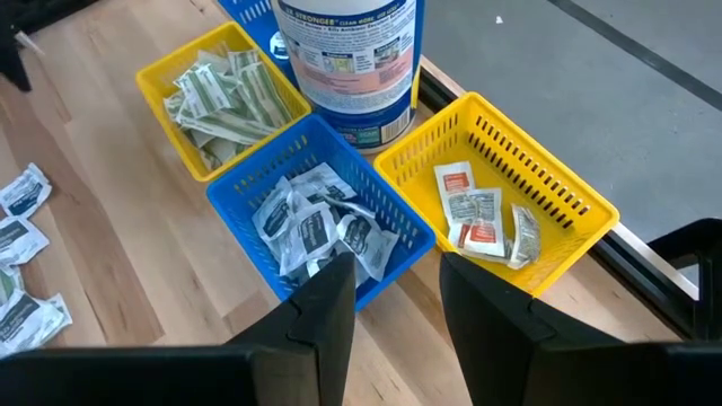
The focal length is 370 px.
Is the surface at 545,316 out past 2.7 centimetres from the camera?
Yes

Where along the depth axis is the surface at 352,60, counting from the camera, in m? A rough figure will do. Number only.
0.24

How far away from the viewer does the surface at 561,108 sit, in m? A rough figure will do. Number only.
1.39

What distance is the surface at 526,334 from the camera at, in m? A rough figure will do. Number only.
0.06

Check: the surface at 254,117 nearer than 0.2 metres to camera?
No

